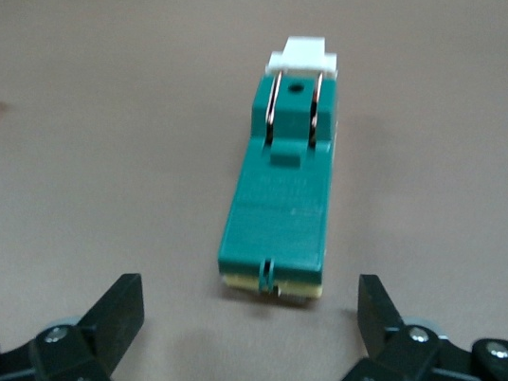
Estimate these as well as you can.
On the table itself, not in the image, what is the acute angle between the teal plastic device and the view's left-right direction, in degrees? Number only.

78

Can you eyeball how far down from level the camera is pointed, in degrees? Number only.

52

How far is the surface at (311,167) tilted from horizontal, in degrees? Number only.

0

